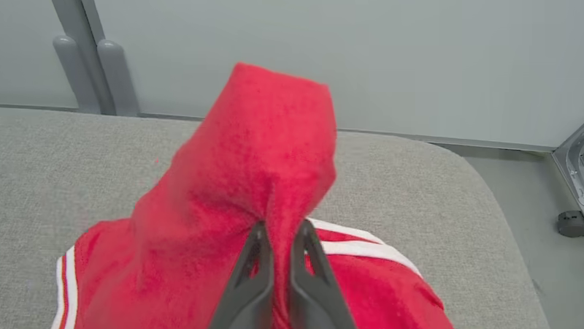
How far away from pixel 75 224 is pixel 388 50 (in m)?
0.537

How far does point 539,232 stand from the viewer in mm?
758

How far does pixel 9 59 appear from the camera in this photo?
23.99 inches

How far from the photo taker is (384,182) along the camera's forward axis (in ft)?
1.050

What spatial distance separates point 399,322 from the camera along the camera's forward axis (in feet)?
0.666

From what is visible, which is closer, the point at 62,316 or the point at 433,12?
the point at 62,316

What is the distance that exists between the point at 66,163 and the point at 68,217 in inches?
2.19

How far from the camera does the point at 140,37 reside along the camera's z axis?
1.942 feet

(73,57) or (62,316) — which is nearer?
(62,316)

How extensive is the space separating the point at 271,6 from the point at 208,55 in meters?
0.136

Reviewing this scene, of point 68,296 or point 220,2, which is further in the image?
point 220,2

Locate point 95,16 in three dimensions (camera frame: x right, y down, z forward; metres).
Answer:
(-0.303, -0.228, 0.562)

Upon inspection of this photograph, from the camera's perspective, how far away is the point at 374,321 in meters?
0.203

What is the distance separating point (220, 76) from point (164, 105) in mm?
136

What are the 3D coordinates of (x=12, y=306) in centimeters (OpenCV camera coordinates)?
(-17.4, 8.8, 20.7)

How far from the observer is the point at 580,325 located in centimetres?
64.2

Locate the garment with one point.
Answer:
(247, 153)

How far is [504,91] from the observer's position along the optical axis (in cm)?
69.1
